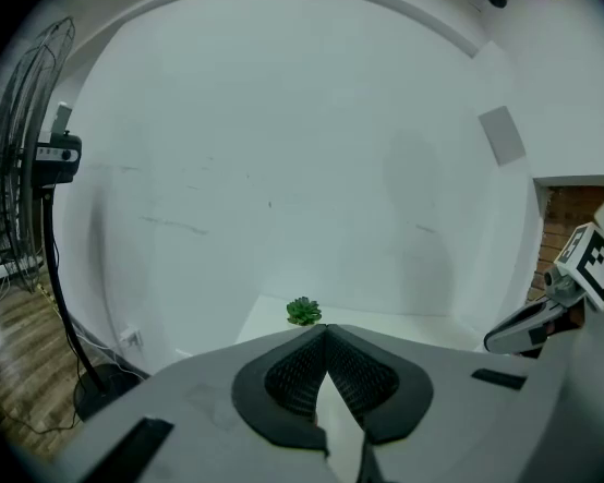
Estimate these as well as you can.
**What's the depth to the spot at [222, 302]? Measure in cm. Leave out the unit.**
45.2

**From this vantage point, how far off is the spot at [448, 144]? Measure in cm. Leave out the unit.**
38.5

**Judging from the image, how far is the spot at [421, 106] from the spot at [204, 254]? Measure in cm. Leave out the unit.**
82.0

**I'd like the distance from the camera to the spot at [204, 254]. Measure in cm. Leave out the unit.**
43.5

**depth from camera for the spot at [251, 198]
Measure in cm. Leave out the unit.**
41.7

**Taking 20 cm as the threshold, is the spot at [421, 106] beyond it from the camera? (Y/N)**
Y

